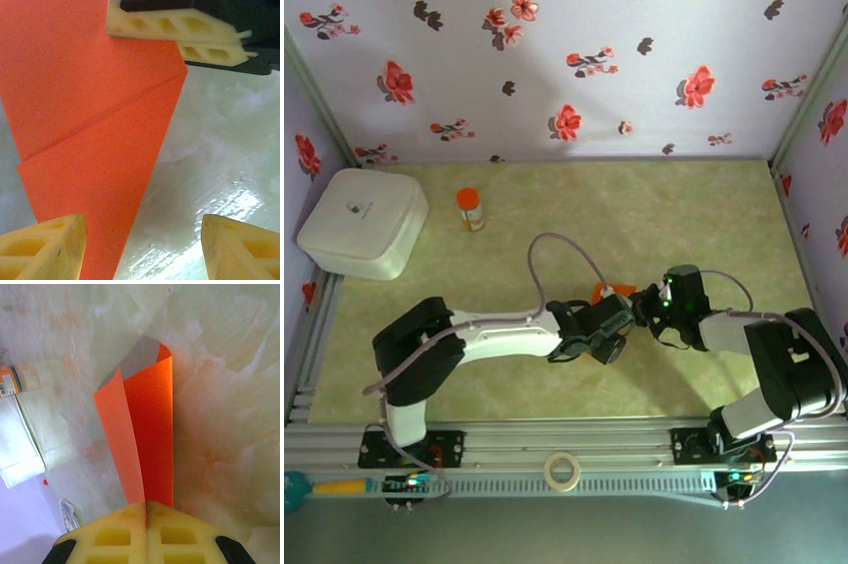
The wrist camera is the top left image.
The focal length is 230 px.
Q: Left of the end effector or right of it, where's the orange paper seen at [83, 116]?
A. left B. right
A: A
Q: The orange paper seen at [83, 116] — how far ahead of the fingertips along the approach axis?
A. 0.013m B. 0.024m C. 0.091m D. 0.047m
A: D
